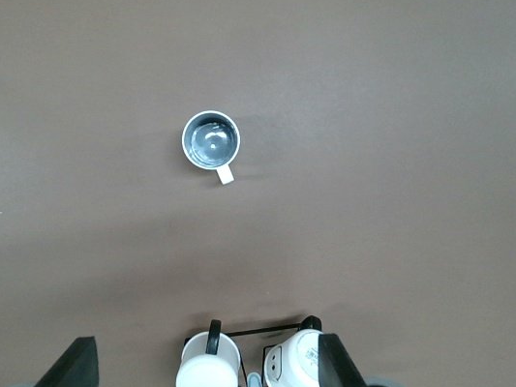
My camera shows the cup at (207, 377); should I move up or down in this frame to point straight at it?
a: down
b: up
a
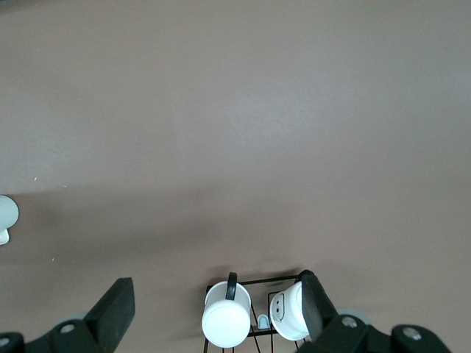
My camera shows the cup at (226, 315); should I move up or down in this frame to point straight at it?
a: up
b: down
b
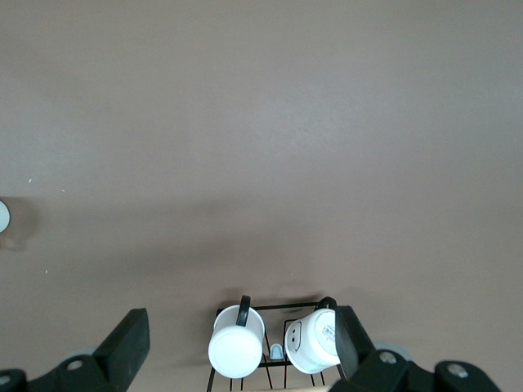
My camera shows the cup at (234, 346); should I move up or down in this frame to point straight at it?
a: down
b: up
a
